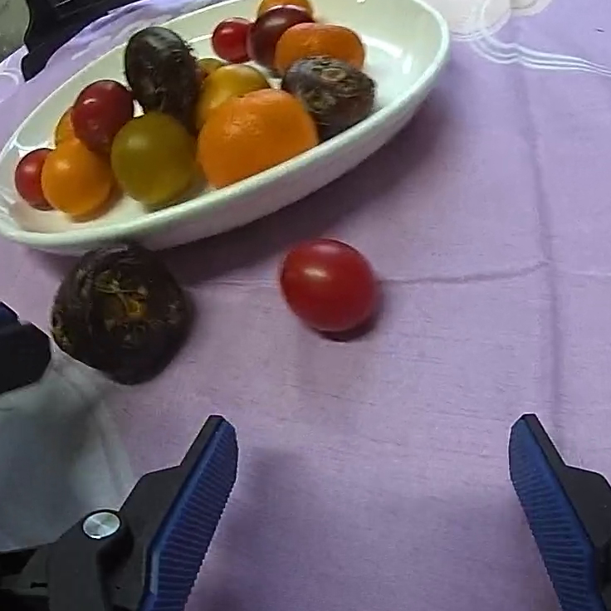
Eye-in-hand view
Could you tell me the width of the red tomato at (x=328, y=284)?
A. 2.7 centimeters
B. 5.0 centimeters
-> A
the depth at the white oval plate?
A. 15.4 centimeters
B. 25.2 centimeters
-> B
